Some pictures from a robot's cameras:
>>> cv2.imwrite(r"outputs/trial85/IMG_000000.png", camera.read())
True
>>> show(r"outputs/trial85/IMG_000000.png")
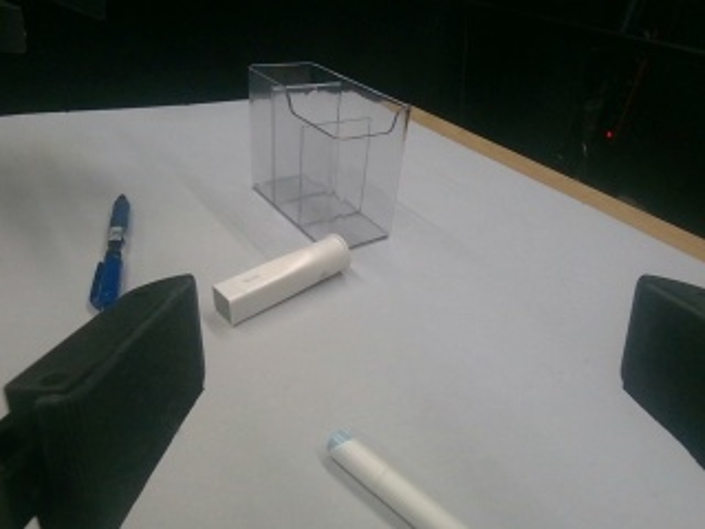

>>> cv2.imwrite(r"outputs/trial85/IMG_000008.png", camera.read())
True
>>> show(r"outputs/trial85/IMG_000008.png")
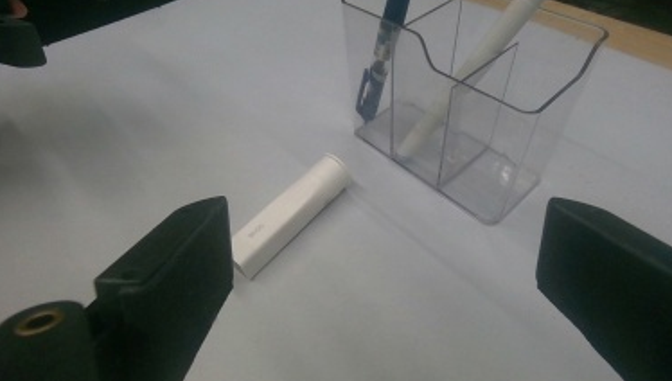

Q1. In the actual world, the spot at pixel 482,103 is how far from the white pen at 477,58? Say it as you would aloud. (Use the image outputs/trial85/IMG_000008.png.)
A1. forty-five millimetres

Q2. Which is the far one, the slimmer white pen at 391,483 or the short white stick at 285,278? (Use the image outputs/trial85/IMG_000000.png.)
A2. the short white stick

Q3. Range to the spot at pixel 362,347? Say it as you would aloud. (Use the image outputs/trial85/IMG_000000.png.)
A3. two hundred seventy-one millimetres

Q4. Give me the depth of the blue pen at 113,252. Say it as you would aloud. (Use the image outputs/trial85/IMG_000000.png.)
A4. three hundred five millimetres

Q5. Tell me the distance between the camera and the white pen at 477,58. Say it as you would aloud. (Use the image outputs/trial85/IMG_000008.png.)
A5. two hundred sixteen millimetres

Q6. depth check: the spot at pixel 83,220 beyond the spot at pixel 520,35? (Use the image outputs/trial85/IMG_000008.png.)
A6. yep

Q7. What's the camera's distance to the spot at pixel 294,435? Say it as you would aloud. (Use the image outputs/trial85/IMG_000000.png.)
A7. two hundred nineteen millimetres

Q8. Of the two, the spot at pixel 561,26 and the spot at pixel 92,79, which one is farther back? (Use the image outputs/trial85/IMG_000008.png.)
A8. the spot at pixel 92,79

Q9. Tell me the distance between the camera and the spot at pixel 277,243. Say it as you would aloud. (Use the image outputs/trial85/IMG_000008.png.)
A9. two hundred twenty-seven millimetres

